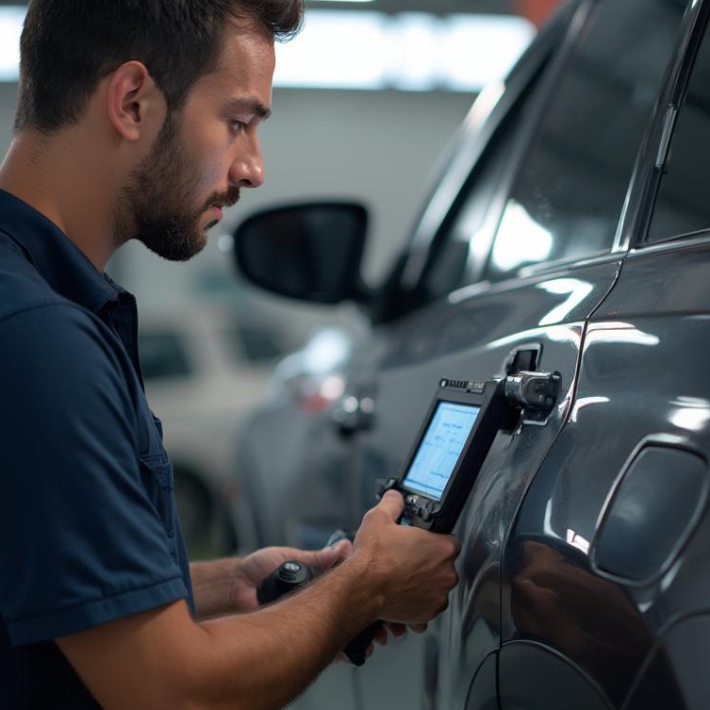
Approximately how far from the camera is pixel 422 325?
1.99 meters

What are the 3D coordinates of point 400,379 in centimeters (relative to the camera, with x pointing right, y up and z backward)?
(7, -4, -187)

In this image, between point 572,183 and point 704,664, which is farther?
point 572,183

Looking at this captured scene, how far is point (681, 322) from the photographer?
3.20 feet

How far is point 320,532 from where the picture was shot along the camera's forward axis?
214cm

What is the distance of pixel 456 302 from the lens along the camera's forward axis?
1.87 metres

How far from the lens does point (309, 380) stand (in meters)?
2.67

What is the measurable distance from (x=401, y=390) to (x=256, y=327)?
10.8m

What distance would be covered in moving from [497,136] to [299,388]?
0.97 meters

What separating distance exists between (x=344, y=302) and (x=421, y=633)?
108cm

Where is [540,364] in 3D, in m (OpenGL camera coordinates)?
(0.20, -0.01, -1.24)

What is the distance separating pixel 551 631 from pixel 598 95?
873 mm

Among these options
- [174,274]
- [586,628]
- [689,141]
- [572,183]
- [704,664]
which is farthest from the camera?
[174,274]

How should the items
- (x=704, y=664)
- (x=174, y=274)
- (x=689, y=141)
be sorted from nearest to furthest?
(x=704, y=664)
(x=689, y=141)
(x=174, y=274)

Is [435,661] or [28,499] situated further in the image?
[435,661]

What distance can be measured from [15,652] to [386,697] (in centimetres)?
70

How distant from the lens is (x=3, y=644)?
1143mm

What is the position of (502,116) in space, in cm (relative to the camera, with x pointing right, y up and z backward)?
(26, 41, -202)

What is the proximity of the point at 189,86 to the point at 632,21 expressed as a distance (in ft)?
2.09

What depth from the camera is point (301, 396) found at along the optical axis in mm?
2752

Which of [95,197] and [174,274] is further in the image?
[174,274]

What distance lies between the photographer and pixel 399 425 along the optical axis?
1.77 meters

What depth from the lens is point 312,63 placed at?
14021mm
